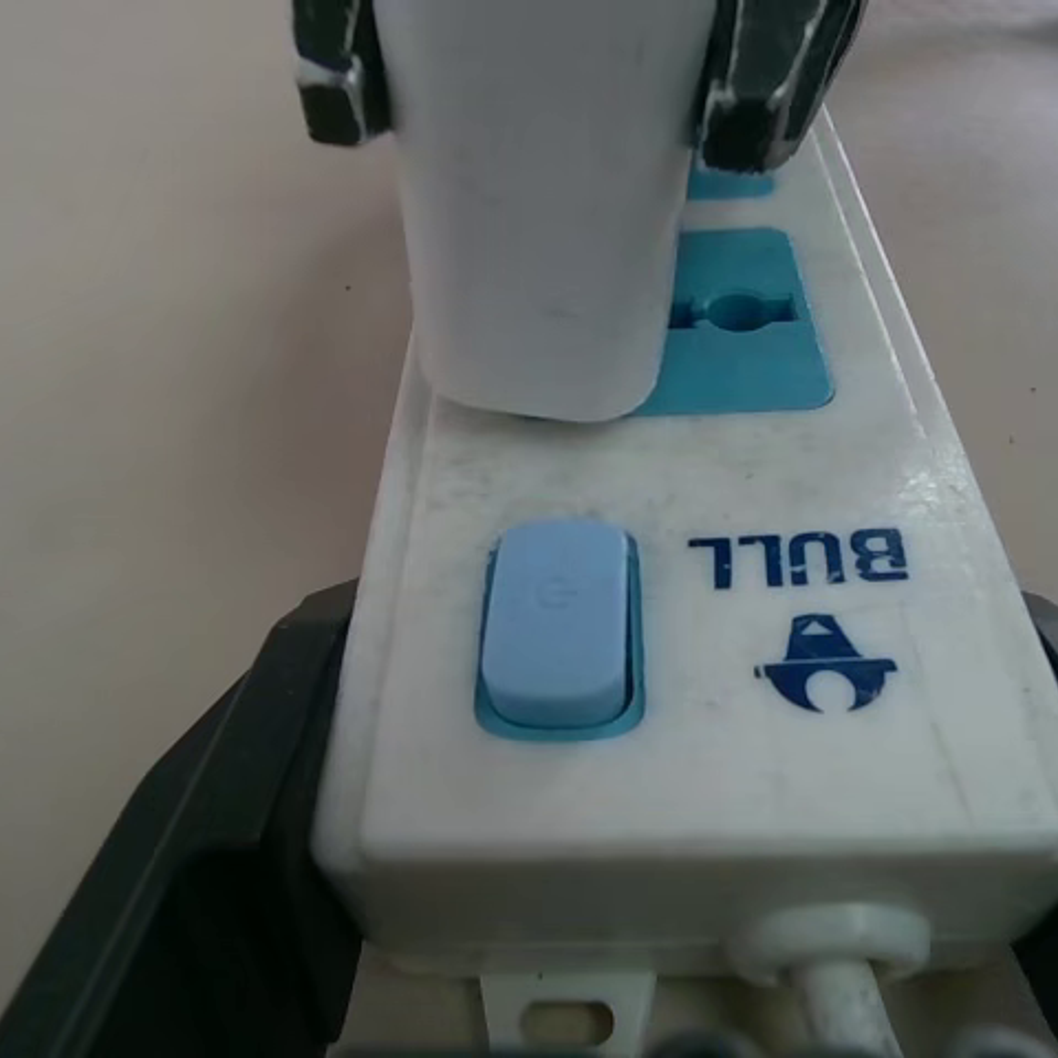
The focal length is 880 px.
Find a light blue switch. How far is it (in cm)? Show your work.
Location: (556, 660)
Edge pixels: (486, 624), (627, 624)
Apparent size = 627 - 486 = 141 px
True size ~ 1.1 cm
Distance from the camera = focal length * true size / apparent size = 880 * 1.1 / 141 = 6.9 cm
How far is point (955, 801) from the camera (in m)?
0.061
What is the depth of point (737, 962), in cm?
7.1
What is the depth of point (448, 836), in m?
0.061
